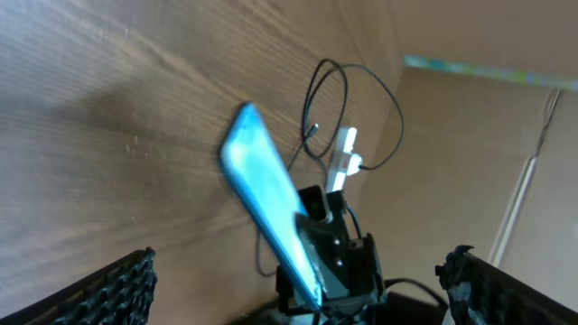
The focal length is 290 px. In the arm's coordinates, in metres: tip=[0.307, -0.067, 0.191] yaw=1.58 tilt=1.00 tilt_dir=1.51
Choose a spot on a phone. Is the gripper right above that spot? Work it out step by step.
Phone: pixel (251, 162)
Going straight down, the gripper lands at: (25, 127)
Offset right in the image: about 0.065 m
Offset up in the image: about -0.014 m
Image right, in the arm's axes = (cos(yaw), sin(yaw)) = (cos(1.58), sin(1.58)) = (-0.009, 1.000)
Image up, in the arm's axes = (-sin(yaw), cos(yaw)) = (-1.000, -0.009)
Move = offset right * image right + offset up * image up = 0.065 * (-0.009, 1.000) + (-0.014) * (-1.000, -0.009) = (0.013, 0.065) m
New position = tip + move = (0.307, -0.067) + (0.013, 0.065) = (0.320, -0.002) m
Distance to move = sqrt(0.013^2 + 0.065^2) = 0.066 m
Lined up (within 0.02 m)? 0.066 >= 0.02, so no
